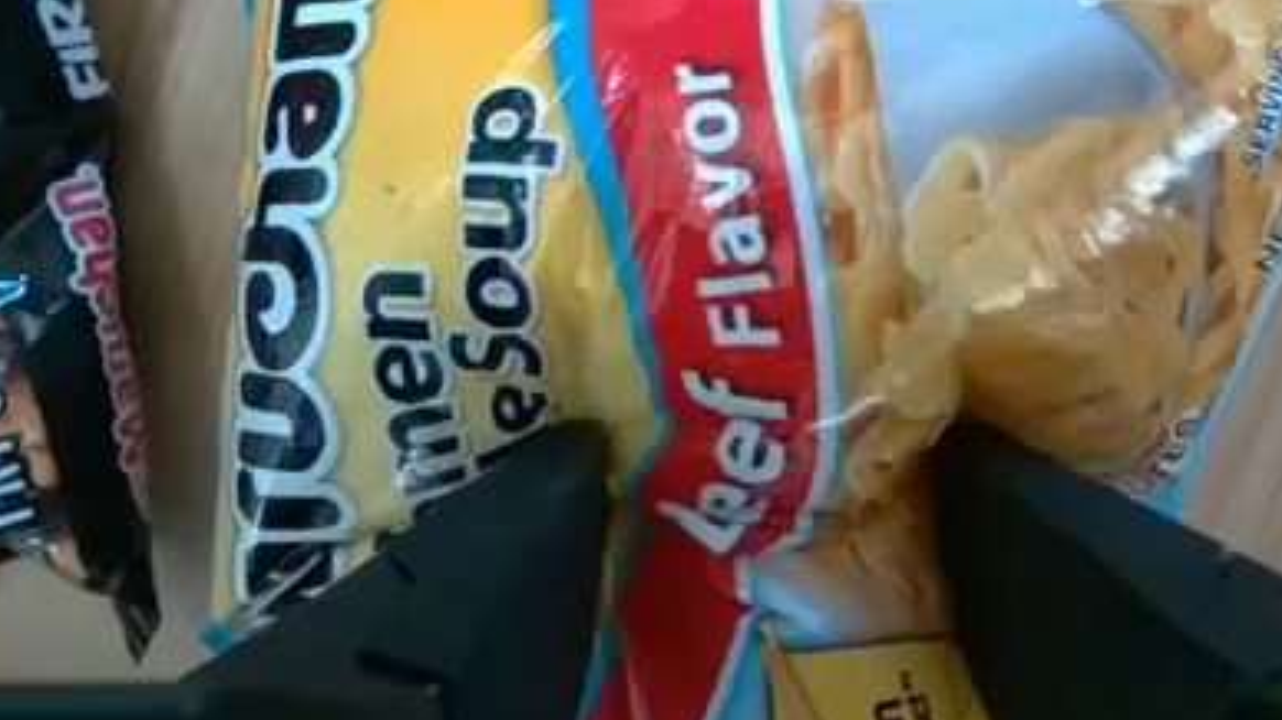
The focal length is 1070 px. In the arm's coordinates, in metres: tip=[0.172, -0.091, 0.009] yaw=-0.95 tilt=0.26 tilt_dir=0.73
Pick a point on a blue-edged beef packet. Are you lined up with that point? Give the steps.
Blue-edged beef packet: pixel (821, 176)
Where the gripper would land: (761, 471)
Error right in the picture ≈ 0.004 m
Error up in the picture ≈ 0.029 m
Picture right, in the arm's axes = (cos(yaw), sin(yaw)) = (cos(-0.95), sin(-0.95)) = (0.582, -0.813)
Picture up, in the arm's axes = (-sin(yaw), cos(yaw)) = (0.813, 0.582)
Move = error right * picture right + error up * picture up = 0.004 * (0.582, -0.813) + 0.029 * (0.813, 0.582) = (0.026, 0.014) m
Goal = tip + move = (0.172, -0.091) + (0.026, 0.014) = (0.198, -0.077) m
Distance to move = sqrt(0.026^2 + 0.014^2) = 0.030 m
Lined up (within 0.02 m)? 0.030 >= 0.02, so no
